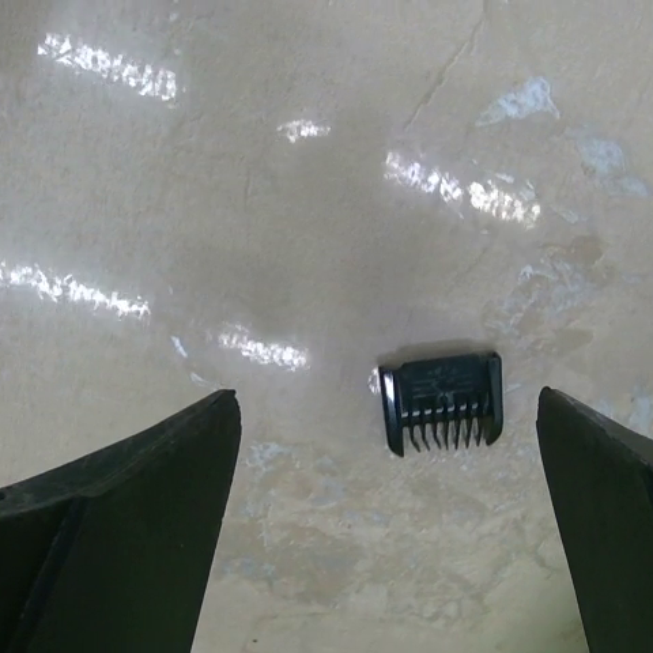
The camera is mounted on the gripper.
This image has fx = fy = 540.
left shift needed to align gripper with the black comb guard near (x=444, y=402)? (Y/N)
N
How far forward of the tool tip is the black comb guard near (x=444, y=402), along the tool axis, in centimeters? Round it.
4 centimeters
